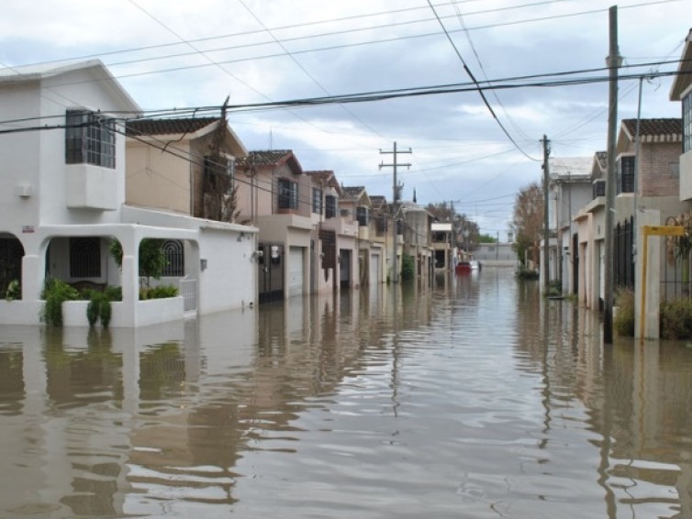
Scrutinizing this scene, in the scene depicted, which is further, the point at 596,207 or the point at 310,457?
the point at 596,207

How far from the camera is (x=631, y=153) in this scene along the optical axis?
87.3 feet

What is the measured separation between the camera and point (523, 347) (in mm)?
16731

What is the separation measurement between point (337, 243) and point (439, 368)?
34440mm

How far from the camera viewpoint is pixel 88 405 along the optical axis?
9.84 meters

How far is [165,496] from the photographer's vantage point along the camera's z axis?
6153 millimetres

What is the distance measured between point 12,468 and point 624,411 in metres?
7.16

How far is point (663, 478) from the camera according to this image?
6.68 m

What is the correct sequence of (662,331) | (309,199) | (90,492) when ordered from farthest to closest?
(309,199) → (662,331) → (90,492)

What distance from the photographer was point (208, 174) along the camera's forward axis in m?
31.5

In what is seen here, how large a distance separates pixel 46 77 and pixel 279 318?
10.1 metres

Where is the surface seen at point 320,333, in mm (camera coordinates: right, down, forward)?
(-669, 1961, 19850)

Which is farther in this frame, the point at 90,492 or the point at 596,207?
the point at 596,207

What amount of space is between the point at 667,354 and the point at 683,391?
13.4 ft

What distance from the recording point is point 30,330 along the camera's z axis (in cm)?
1952

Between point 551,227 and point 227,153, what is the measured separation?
91.4 feet

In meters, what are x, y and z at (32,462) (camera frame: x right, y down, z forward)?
(-2.98, 1.94, 7.13)

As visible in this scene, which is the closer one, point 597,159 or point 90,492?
point 90,492

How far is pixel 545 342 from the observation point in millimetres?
17694

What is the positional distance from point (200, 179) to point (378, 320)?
11277 millimetres

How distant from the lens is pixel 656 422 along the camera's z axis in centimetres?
889

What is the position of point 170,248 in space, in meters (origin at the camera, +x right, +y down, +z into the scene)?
(-6.28, -0.38, 26.79)

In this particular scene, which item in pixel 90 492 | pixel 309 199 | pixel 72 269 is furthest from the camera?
pixel 309 199
